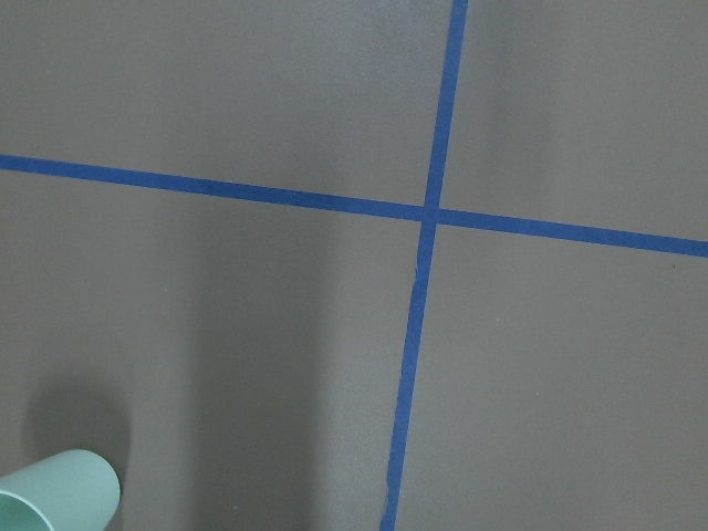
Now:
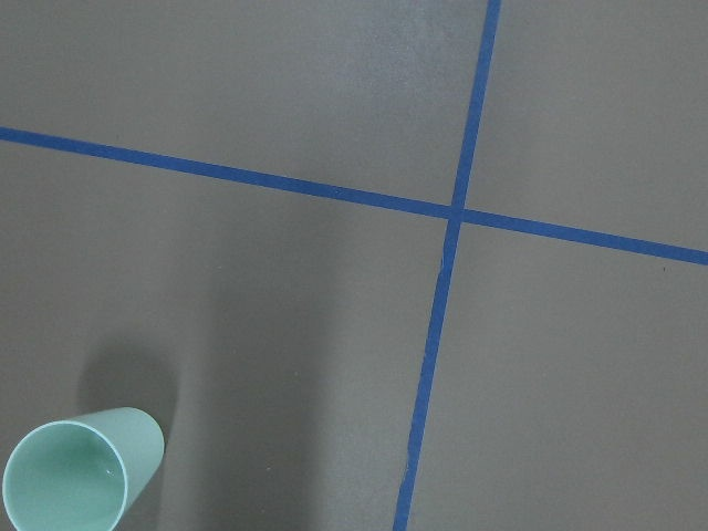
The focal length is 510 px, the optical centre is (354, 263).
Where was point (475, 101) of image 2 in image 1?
[446, 82]
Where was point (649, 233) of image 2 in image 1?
[654, 226]
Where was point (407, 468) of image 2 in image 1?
[388, 500]
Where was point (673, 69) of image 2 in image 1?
[678, 30]
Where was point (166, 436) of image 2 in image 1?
[121, 478]
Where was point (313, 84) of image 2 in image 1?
[258, 73]
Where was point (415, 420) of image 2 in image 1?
[394, 448]
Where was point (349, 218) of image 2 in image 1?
[308, 227]
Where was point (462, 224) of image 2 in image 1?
[438, 225]
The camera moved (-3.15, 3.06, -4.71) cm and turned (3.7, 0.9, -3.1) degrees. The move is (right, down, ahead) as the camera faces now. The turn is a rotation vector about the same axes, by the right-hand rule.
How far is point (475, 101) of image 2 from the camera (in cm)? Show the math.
Match in image 1: (446, 82)
Lens distortion: small
Corrected for the turn = (446, 82) rotated by (-3.7, -0.9, 3.1) degrees = (445, 124)
Disparity in x = 445 − 475 = -30 px
Pixels from centre = 445 − 354 = 91 px
Depth = (focal length × move right − pixels from centre × move ahead) / disparity = (510 × (-3.15) − 91 × (-4.71)) / (-30) = (-1606.5 − (-428.61)) / (-30) = -1177.89 / (-30) = 39.3 cm
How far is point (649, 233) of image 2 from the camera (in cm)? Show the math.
Match in image 1: (654, 226)
Lens distortion: small
Corrected for the turn = (654, 226) rotated by (-3.7, -0.9, 3.1) degrees = (644, 275)
Disparity in y = 275 − 233 = 42 px
Pixels from centre = 275 − 263 = 12 px
Depth = (focal length × move down − pixels from centre × move ahead) / disparity = (510 × 3.06 − 12 × (-4.71)) / 42 = (1560.6 − (-56.52)) / 42 = 1617.12 / 42 = 38.5 cm
